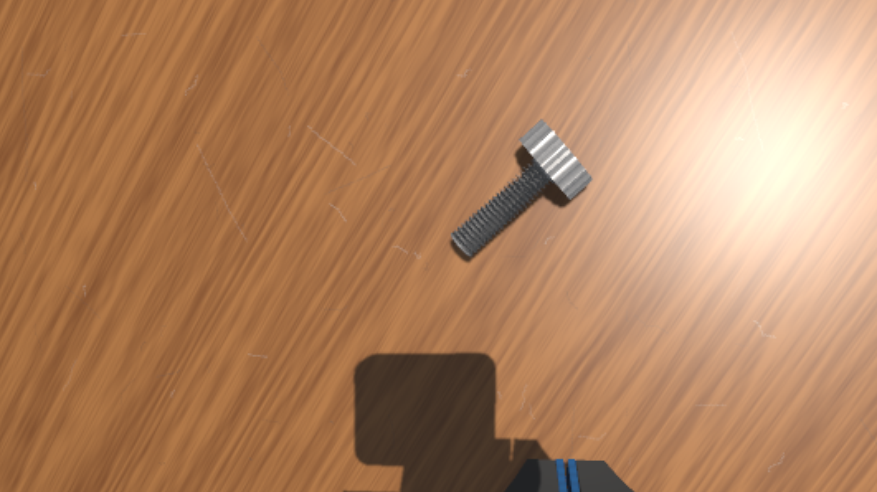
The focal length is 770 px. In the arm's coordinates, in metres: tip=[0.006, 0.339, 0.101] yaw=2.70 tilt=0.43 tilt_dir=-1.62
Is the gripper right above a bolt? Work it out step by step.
Bolt: at (504, 205)
Going straight down, the gripper lands at: (591, 380)
Gap right in the picture: about -0.033 m
Gap up in the picture: about 0.066 m
Picture right, in the arm's axes = (cos(yaw), sin(yaw)) = (cos(2.70), sin(2.70)) = (-0.904, 0.427)
Picture up, in the arm's axes = (-sin(yaw), cos(yaw)) = (-0.427, -0.904)
Move = gap right * picture right + gap up * picture up = -0.033 * (-0.904, 0.427) + 0.066 * (-0.427, -0.904) = (0.002, -0.074) m
Target = tip + move = (0.006, 0.339) + (0.002, -0.074) = (0.008, 0.265) m
Length of the move = sqrt(0.002^2 + (-0.074)^2) = 0.074 m
Lined up (within 0.02 m)? 0.074 >= 0.02, so no
